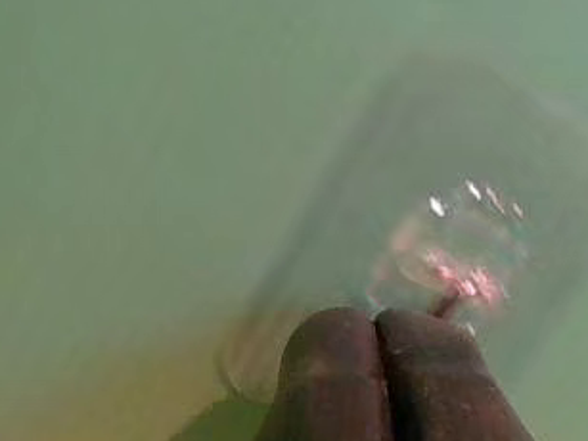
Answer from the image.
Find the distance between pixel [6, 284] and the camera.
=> Somewhere near 8.6 cm.
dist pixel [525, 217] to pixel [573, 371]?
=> Roughly 3.9 cm.
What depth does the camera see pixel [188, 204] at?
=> About 9.0 cm.
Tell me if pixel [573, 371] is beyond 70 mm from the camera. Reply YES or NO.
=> YES
